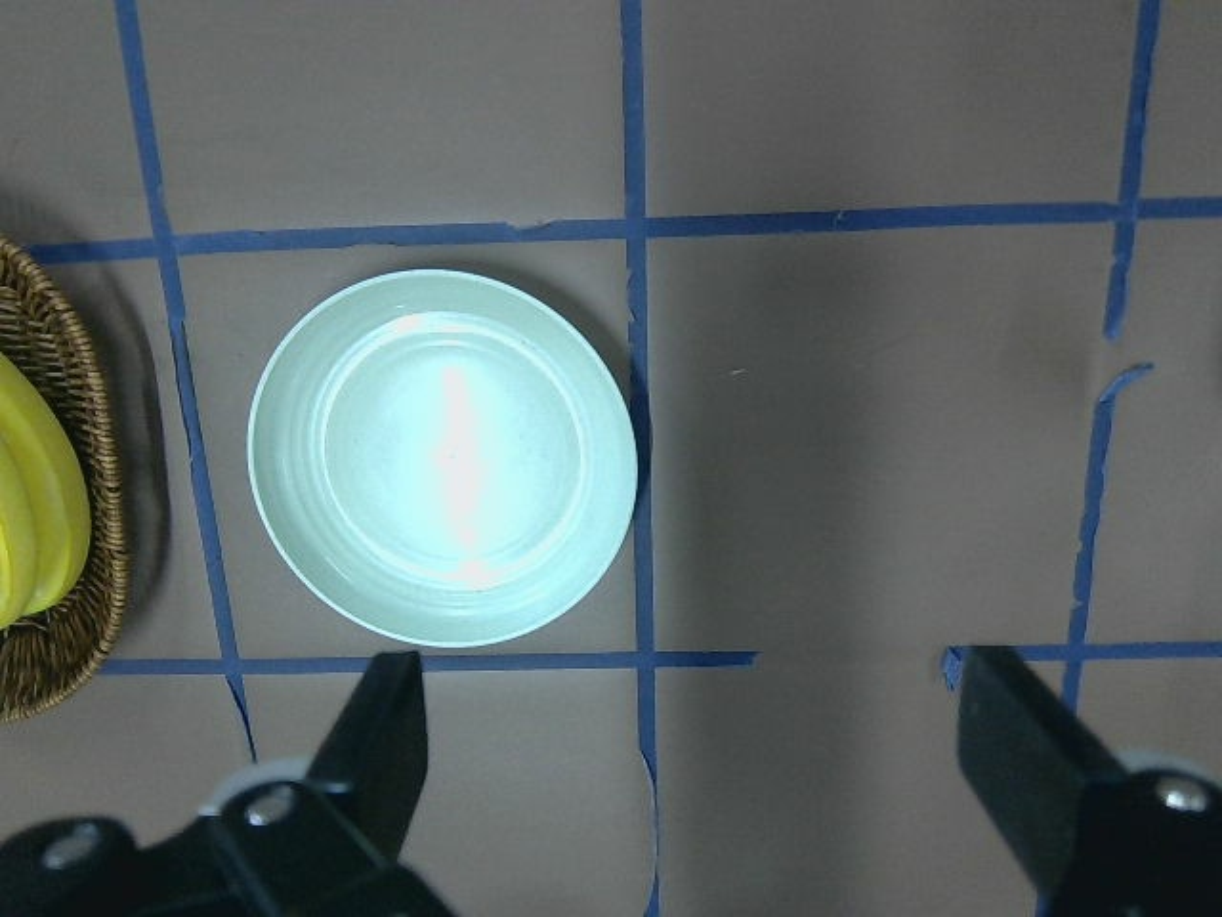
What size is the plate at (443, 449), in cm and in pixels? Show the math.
Physical span ≈ 20.0 cm
Edge pixels: (303, 319), (581, 597)
Apparent span = sqrt((581 - 303)^2 + (597 - 319)^2) = 393 px
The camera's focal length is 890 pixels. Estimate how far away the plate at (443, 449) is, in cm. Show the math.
Depth = focal length * physical span / apparent span = 890 * 20.0 / 393 = 45.3 cm
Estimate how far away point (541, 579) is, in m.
0.48
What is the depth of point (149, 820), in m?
0.55
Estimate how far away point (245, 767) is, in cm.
53.4
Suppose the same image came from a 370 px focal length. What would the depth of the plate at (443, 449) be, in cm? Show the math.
Depth = focal length * physical span / apparent span = 370 * 20.0 / 393 = 18.8 cm
